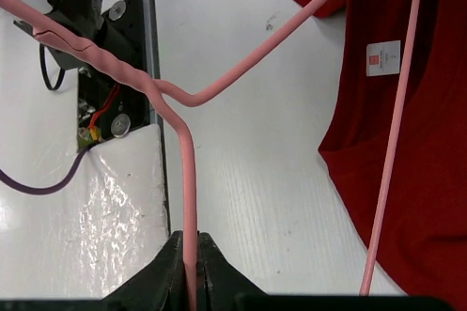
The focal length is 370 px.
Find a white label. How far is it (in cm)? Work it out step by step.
Position in the image: (382, 54)
Endpoints: (366, 58), (399, 58)
Apparent size = 399 - 366 = 33 px
Actual size ≈ 2.5 cm
Distance from the camera = focal length * actual size / apparent size = 370 * 2.5 / 33 = 28.0 cm
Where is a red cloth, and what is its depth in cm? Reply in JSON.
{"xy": [436, 244], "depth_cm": 26.1}
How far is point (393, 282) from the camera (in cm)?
27.3
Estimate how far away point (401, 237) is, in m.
0.27
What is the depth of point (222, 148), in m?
0.38
